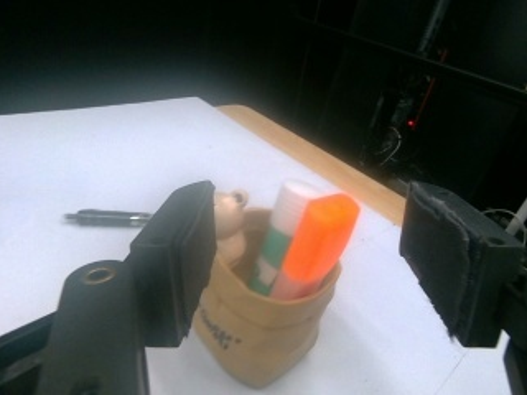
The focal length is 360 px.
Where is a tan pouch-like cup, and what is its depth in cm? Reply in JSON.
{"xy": [256, 329], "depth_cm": 17.9}
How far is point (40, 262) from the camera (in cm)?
25.6
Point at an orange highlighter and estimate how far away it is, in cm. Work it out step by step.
Pixel: (328, 219)
Edge pixels: (293, 240), (337, 258)
Size in the image = √((337 - 293)² + (258 - 240)²) = 48 px
True size ≈ 2.1 cm
Depth = focal length × true size / size in the image = 360 × 2.1 / 48 = 15.8 cm
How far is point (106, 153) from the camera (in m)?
0.396
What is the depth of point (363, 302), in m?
0.281
